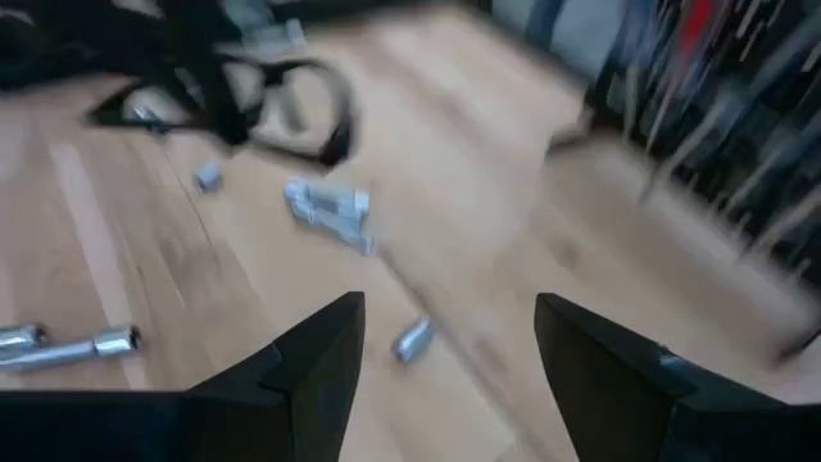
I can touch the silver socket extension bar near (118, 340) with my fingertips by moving 7.4 in to the left, 3.6 in down and 4.4 in forward.
